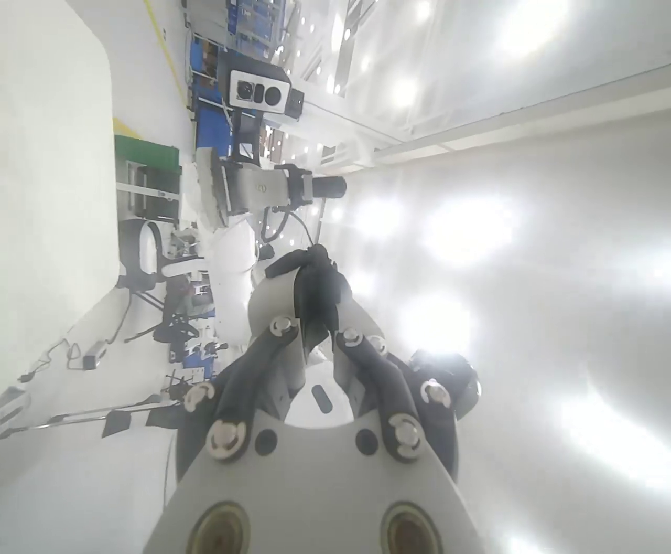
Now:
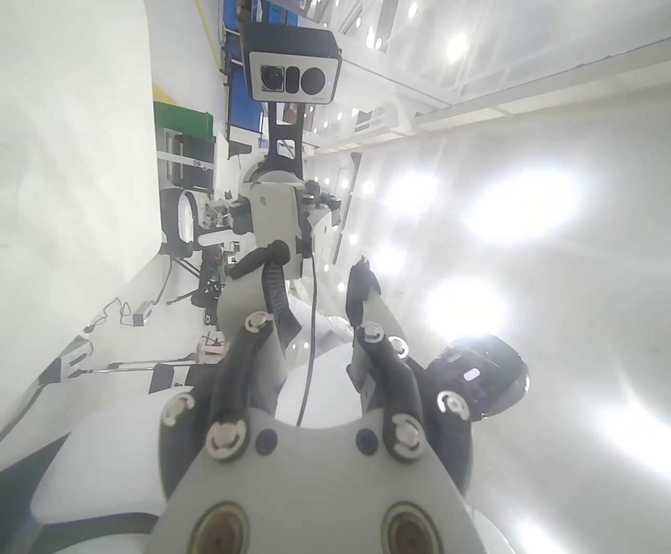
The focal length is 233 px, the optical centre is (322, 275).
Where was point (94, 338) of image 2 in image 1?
[34, 387]
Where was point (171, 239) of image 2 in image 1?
[131, 271]
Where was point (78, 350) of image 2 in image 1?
[11, 403]
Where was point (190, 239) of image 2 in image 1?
[152, 270]
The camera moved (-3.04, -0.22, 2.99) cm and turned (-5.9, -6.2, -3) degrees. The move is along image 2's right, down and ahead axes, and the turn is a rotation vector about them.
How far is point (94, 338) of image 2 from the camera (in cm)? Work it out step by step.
Match in image 1: (34, 387)
Lens distortion: small
With the camera's turn undone = (34, 387) rotated by (5.9, 6.2, 3) degrees = (95, 336)
Disparity in y = 336 - 338 = -2 px, too small to triangulate
Depth by eye ~ 158.8 cm
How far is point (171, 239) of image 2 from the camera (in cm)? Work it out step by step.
Match in image 1: (131, 271)
Lens distortion: small
With the camera's turn undone = (131, 271) rotated by (5.9, 6.2, 3) degrees = (169, 239)
Disparity in x = 169 - 171 = -2 px, too small to triangulate
Depth by eye ~ 231.0 cm
